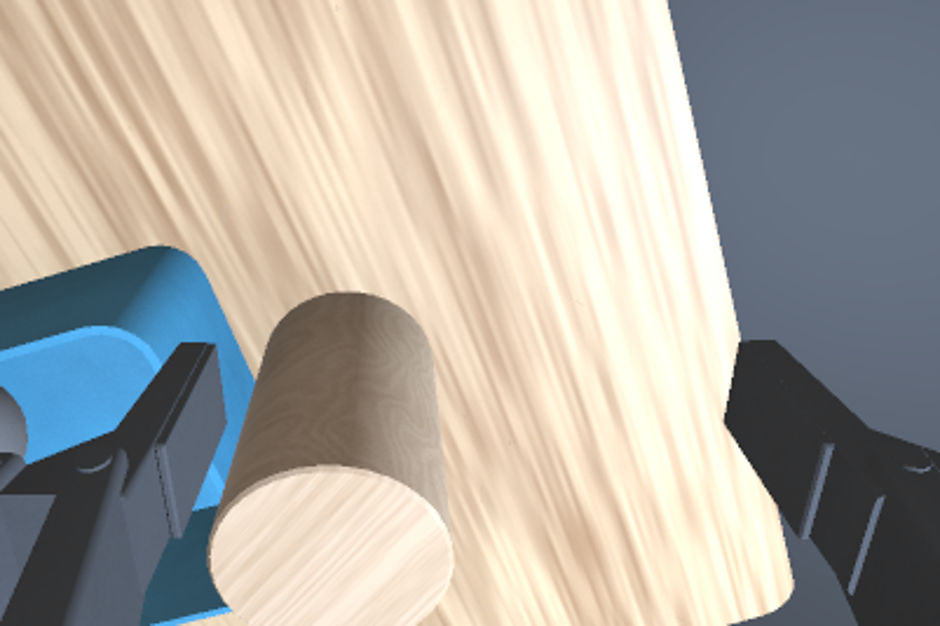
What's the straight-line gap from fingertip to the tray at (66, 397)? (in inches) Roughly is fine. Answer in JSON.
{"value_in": 6}
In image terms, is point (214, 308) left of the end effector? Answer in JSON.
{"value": true}
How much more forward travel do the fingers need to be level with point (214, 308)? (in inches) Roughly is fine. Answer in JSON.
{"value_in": 3}
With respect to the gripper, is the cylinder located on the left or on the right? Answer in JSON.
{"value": "left"}
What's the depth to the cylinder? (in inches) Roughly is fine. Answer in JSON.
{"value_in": 6}
